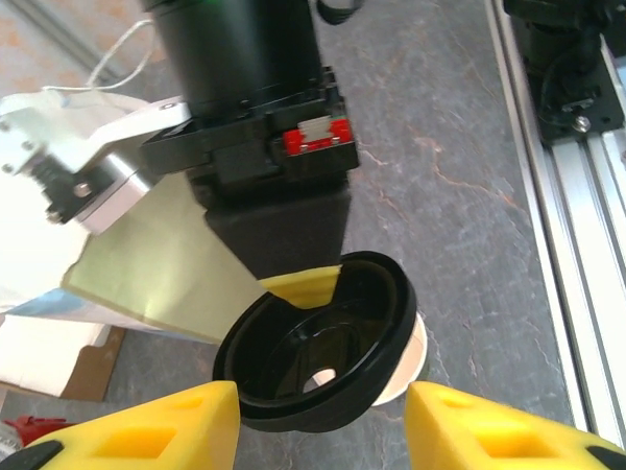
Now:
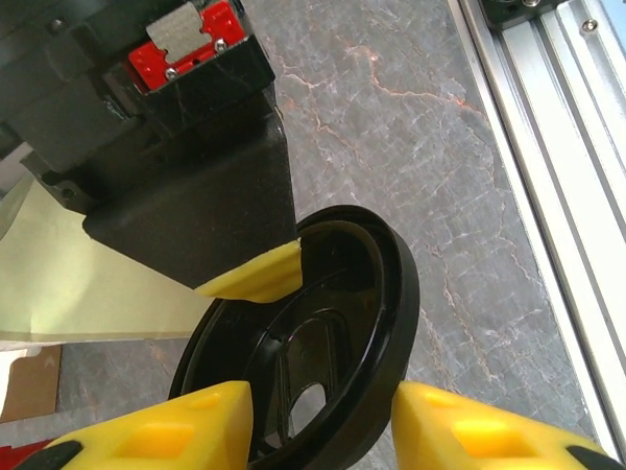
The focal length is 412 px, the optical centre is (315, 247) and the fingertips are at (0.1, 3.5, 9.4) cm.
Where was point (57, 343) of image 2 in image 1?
[158, 328]
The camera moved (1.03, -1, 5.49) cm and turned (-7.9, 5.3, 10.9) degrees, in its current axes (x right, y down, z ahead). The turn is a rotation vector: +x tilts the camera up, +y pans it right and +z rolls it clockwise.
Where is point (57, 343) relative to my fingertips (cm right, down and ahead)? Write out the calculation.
Match in image 1: (158, 328)
Lens distortion: small
With the camera's turn undone = (158, 328) rotated by (7.9, -5.3, -10.9) degrees = (130, 305)
Parallax in x = 130 - 57 = 73 px
Pixels from centre = 130 - 315 = -185 px
Depth = (focal length · move right - pixels from centre · move ahead) / parallax = (412 · 1.03 - (-185) · 5.49) / 73 = (424.36 - (-1015.65)) / 73 = 1440.01 / 73 = 19.7 cm
Right of the camera ≈ -12.5 cm
Down from the camera ≈ 4.6 cm
From the fingertips = (right, down, depth) - fingertips = (-12.5, 4.6, 19.7) - (0.1, 3.5, 9.4) = (-12.6, 1.1, 10.3) cm
Is that point where the fingertips would close? no
